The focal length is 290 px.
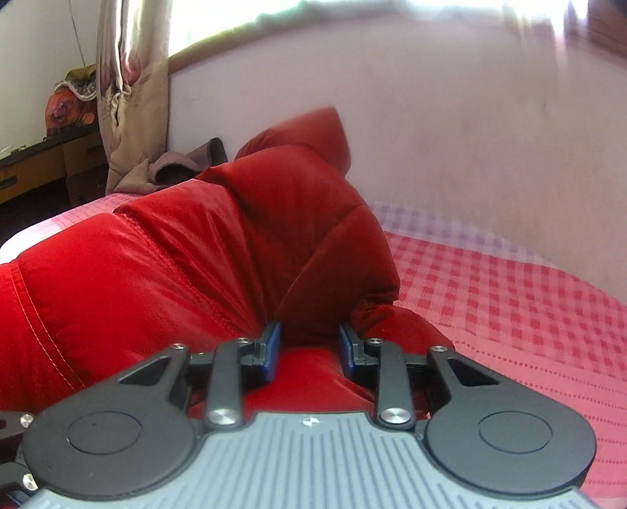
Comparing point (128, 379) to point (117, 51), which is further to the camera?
point (117, 51)

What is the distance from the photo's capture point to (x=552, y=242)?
0.301 metres

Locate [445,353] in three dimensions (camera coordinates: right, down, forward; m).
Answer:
(0.044, 0.029, 0.085)

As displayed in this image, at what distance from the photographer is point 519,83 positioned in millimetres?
259

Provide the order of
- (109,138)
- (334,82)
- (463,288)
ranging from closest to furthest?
1. (463,288)
2. (334,82)
3. (109,138)

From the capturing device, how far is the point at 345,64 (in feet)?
1.356

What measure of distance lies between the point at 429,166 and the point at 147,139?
2.872ft

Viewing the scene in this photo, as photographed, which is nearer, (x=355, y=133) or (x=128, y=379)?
(x=128, y=379)

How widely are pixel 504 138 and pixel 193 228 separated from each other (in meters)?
0.389

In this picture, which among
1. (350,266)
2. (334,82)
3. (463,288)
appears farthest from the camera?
(334,82)

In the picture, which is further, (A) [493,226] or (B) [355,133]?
(B) [355,133]

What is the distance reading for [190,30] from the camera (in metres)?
0.664

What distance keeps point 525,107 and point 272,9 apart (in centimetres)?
51.5

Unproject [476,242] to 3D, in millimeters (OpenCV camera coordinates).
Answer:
(235, -29, 368)

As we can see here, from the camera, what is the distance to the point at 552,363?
179mm

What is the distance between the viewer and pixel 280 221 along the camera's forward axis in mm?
178

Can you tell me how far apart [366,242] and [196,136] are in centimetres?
78.3

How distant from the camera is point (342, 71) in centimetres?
42.3

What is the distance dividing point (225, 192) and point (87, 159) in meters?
1.158

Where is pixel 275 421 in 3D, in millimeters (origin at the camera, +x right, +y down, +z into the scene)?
(-7, 35, 58)

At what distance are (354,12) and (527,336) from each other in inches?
20.54

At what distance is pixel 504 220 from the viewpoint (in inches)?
13.65

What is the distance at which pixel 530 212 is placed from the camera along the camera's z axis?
31.6cm
